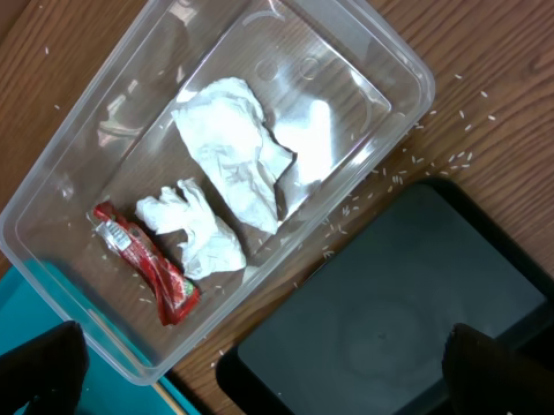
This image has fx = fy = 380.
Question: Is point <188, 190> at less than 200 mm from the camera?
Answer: No.

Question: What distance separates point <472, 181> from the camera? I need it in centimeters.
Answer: 32.1 cm.

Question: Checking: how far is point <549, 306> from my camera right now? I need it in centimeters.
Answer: 32.0 cm.

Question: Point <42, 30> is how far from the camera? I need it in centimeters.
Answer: 37.3 cm.

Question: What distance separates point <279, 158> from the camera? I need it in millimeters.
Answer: 328 mm.

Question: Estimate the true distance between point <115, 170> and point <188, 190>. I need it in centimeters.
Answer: 10.1 cm.

